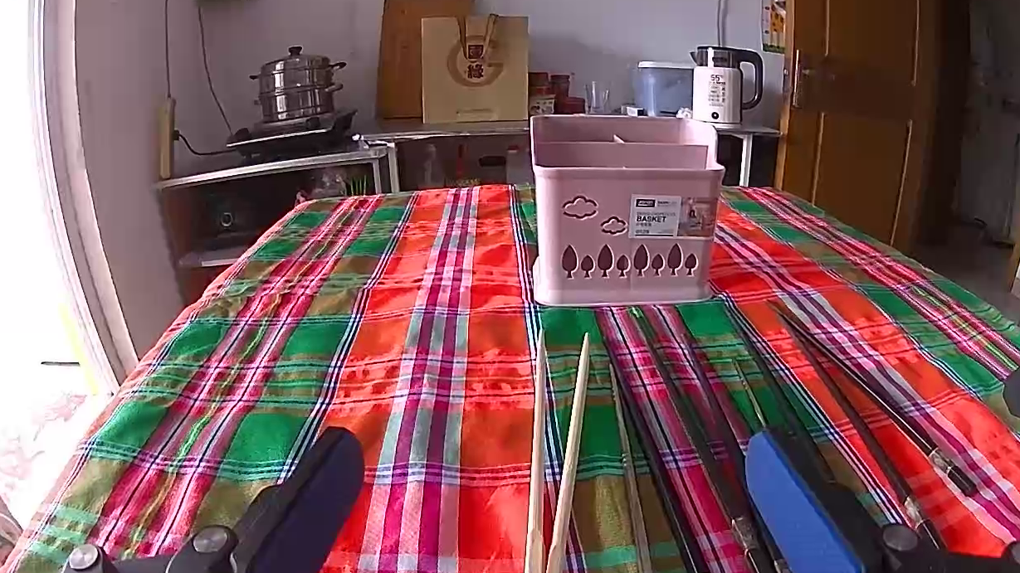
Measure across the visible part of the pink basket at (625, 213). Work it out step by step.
Physical size ~ 14.0 cm
Opposite edges: (536, 211), (717, 211)
Size in pixels = 717 - 536 = 181 px
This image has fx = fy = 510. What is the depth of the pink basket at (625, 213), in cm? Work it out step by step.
Depth = focal length * physical size / size in pixels = 510 * 14.0 / 181 = 39.4 cm
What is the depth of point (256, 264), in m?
0.469
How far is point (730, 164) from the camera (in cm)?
152.3
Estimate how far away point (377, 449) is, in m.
0.248
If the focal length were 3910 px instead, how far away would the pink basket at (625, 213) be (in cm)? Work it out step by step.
Depth = focal length * physical size / size in pixels = 3910 * 14.0 / 181 = 302.4 cm
